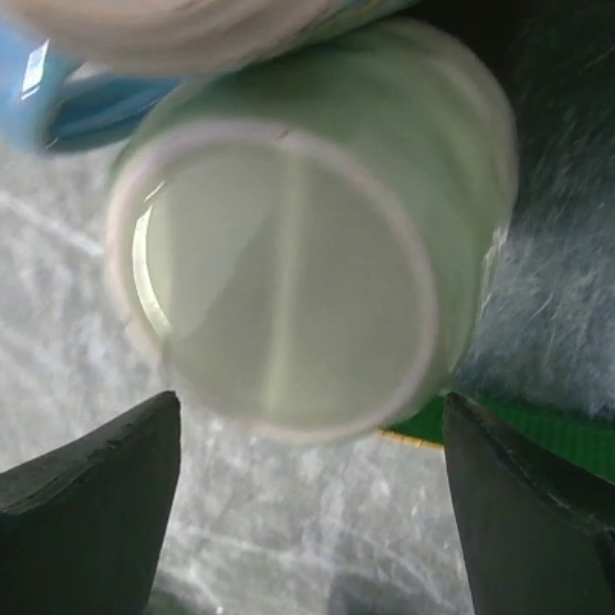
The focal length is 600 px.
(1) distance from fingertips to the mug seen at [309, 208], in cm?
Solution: 6.4 cm.
